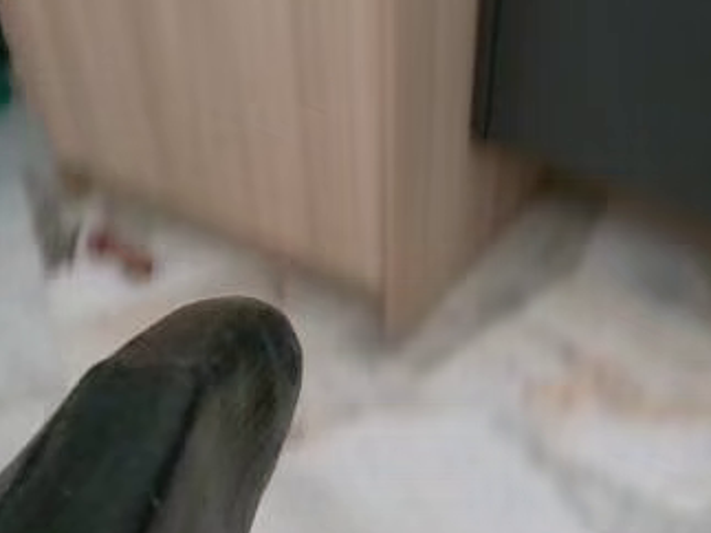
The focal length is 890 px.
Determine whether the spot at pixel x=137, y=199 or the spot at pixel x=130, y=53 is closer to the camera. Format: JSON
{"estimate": "spot at pixel x=130, y=53"}
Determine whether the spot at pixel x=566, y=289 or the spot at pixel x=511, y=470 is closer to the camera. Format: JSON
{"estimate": "spot at pixel x=511, y=470"}
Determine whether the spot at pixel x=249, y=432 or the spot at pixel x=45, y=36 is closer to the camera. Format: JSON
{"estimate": "spot at pixel x=249, y=432"}
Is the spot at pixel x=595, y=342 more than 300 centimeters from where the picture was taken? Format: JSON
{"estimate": false}
